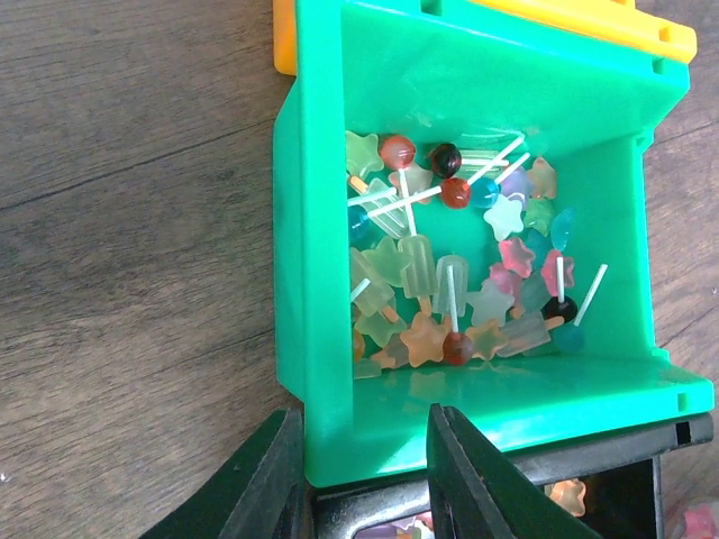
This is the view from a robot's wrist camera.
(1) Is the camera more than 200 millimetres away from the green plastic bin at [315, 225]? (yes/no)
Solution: No
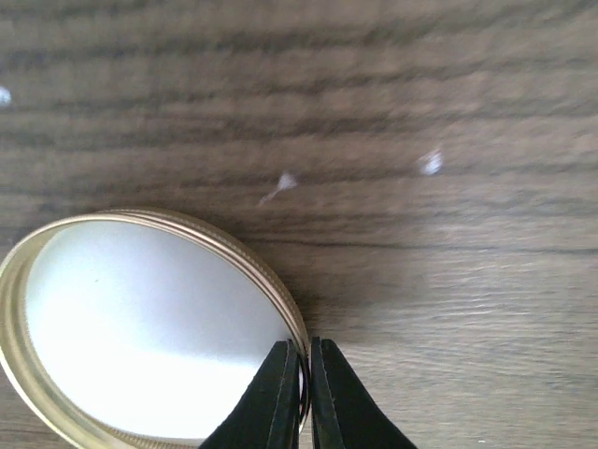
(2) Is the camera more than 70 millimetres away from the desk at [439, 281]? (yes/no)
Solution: Yes
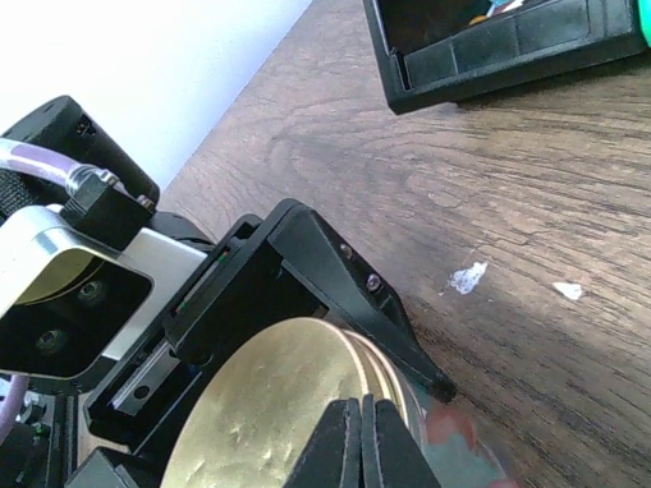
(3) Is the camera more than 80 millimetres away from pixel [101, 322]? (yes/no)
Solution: Yes
